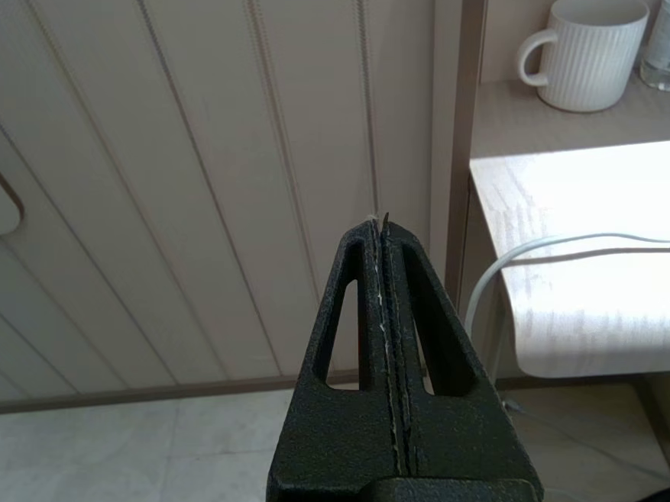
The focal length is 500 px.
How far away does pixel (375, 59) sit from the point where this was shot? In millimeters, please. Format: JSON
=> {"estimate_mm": 603}
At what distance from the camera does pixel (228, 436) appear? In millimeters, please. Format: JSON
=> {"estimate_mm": 1052}
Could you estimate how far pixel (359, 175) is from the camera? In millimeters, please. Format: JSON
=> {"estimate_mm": 727}
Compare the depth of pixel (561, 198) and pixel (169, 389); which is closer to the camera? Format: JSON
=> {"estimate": "pixel (561, 198)"}
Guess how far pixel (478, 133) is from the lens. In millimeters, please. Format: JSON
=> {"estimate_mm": 526}
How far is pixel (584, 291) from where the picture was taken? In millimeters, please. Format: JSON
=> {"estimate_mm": 377}
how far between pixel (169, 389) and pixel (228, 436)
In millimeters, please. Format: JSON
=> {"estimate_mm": 178}
